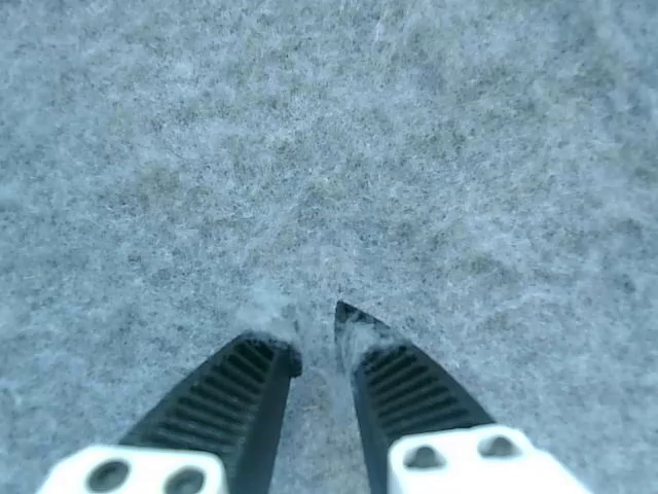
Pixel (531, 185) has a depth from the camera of 13 centimeters.
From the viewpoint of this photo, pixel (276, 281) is 14 centimeters away.
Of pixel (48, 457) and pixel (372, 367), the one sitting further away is pixel (48, 457).
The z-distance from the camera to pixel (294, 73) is 14 centimeters.
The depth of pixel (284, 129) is 14 centimeters.
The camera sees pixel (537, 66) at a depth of 13 centimeters.
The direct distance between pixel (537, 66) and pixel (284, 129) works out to 8 centimeters.
